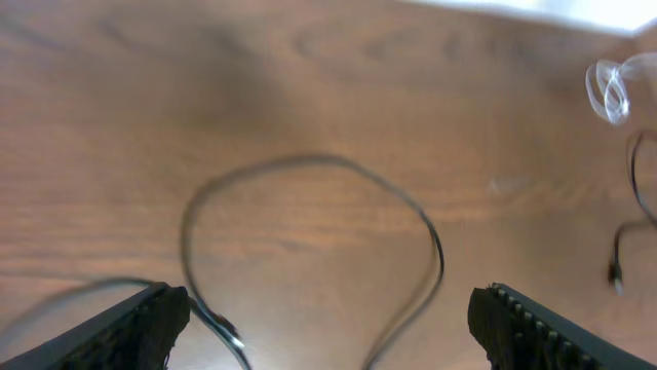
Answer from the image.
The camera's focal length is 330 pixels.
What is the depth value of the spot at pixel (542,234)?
49.1 centimeters
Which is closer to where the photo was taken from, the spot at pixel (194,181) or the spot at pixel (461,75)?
the spot at pixel (194,181)
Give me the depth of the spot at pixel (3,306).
25.7 centimeters
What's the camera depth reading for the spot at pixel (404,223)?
40.8 centimeters
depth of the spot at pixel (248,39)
38.8 centimeters
